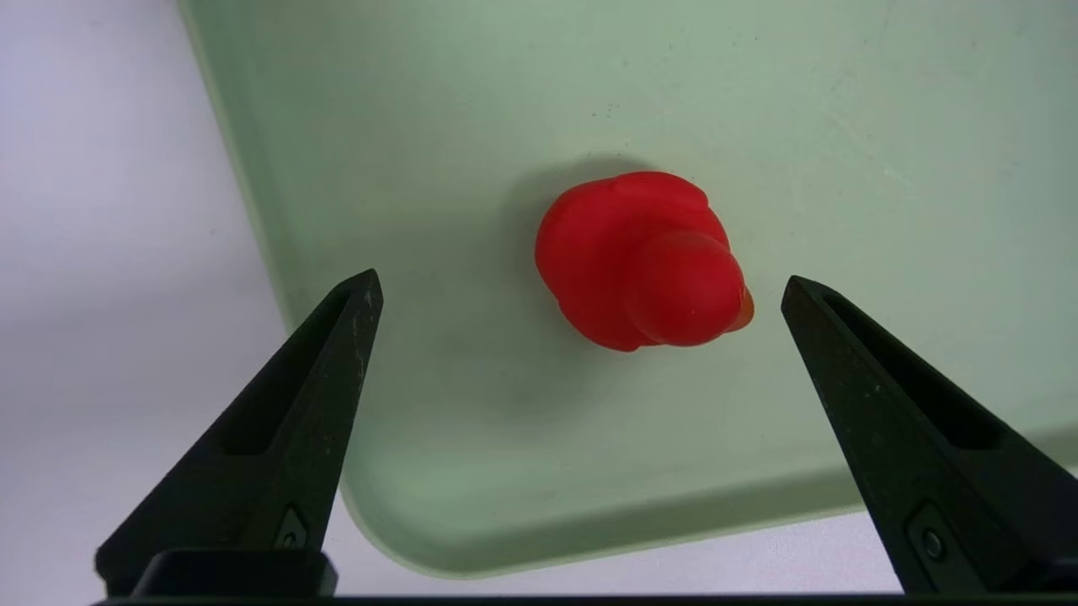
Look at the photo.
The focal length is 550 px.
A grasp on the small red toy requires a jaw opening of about 1.8 in.
